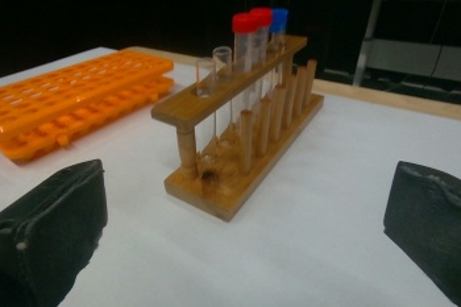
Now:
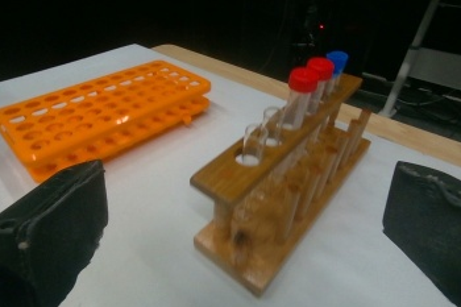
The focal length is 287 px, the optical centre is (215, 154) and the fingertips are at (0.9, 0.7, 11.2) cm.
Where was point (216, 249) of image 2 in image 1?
[185, 186]
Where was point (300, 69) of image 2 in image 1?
[242, 14]
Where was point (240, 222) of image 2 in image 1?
[207, 164]
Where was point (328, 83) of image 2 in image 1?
[272, 35]
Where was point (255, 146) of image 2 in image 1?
[208, 84]
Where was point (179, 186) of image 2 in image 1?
[150, 150]
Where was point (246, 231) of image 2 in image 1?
[213, 170]
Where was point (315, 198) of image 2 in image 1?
[273, 138]
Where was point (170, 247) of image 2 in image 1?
[143, 194]
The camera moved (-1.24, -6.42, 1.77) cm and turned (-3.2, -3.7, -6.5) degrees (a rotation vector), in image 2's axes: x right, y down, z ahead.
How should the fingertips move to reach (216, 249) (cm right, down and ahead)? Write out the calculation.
Match in image 1: (185, 186)
Lens distortion: small
Without the rotation = (185, 186) rotated by (3.2, 3.7, 6.5) degrees = (201, 167)
Disparity in y = 167 - 249 = -82 px
Pixels from centre = 167 - 154 = 13 px
Depth = (focal length × move down - pixels from centre × move ahead) / disparity = (287 × (-6.42) - 13 × 1.77) / (-82) = (-1842.54 - 23.01) / (-82) = -1865.55 / (-82) = 22.8 cm
Right of the camera = (x - centre x) × depth / focal length = (216 - 215) × 22.8 / 287 = 0.1 cm
Down from the camera = (y - centre y) × depth / focal length = (249 - 154) × 22.8 / 287 = 7.5 cm
From the fingertips = (right, down, depth) - fingertips = (0.1, 7.5, 22.8) - (0.9, 0.7, 11.2) = (-0.8, 6.8, 11.6) cm
Between the fingers? no
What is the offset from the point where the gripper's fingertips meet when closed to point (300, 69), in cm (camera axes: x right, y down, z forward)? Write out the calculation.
Match in image 1: (242, 14)
Lens distortion: small
Without the rotation = (242, 14) rotated by (3.2, 3.7, 6.5) degrees = (279, -3)
Disparity in y = -3 - 69 = -72 px
Pixels from centre = -3 - 154 = -157 px
Depth = (focal length × move down - pixels from centre × move ahead) / disparity = (287 × (-6.42) - (-157) × 1.77) / (-72) = (-1842.54 - (-277.89)) / (-72) = -1564.65 / (-72) = 21.7 cm
Right of the camera = (x - centre x) × depth / focal length = (300 - 215) × 21.7 / 287 = 6.4 cm
Down from the camera = (y - centre y) × depth / focal length = (69 - 154) × 21.7 / 287 = -6.4 cm
From the fingertips = (right, down, depth) - fingertips = (6.4, -6.4, 21.7) - (0.9, 0.7, 11.2) = (5.5, -7.1, 10.5) cm
Between the fingers? no
